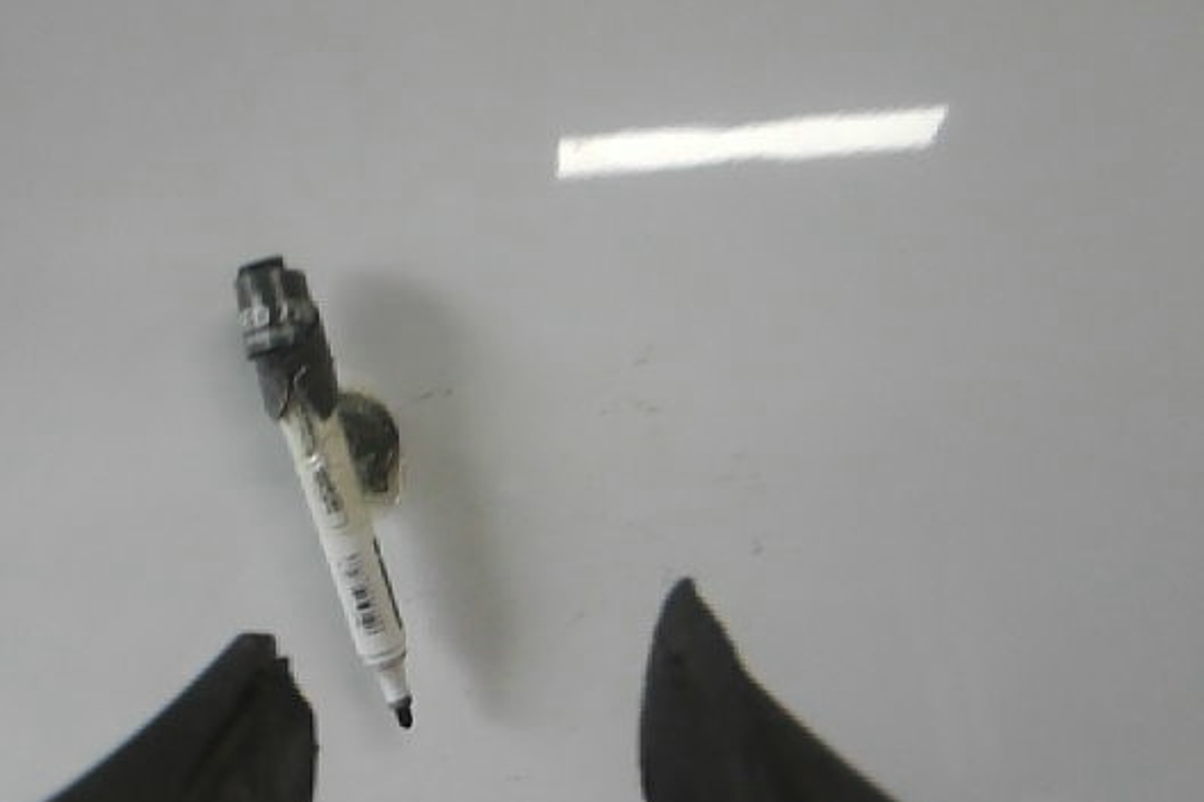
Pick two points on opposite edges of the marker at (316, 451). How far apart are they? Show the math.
Real size ≈ 13.3 cm
Edges: (261, 259), (390, 709)
Size in pixels = √((390 − 261)² + (709 − 259)²) = 468 px
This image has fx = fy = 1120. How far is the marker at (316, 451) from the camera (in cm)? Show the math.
Depth = focal length × real size ÷ size in pixels = 1120 × 13.3 ÷ 468 = 31.8 cm
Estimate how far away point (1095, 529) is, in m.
0.329
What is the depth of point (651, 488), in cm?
32.9
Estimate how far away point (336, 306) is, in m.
0.319
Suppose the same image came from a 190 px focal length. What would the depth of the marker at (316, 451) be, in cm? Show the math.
Depth = focal length × real size ÷ size in pixels = 190 × 13.3 ÷ 468 = 5.4 cm
